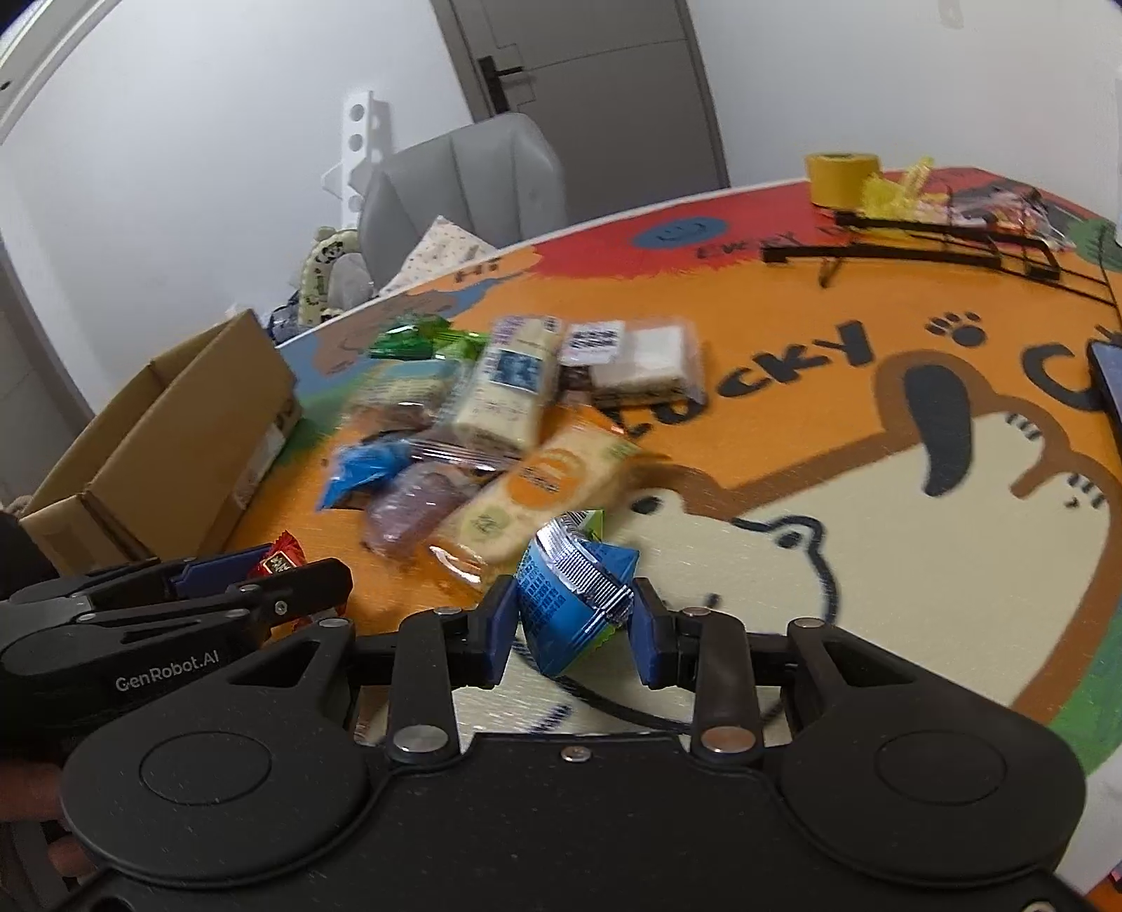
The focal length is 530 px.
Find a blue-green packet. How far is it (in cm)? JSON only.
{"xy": [571, 595], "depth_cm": 12.8}
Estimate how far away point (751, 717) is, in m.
0.062
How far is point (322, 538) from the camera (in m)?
0.253
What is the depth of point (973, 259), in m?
0.276
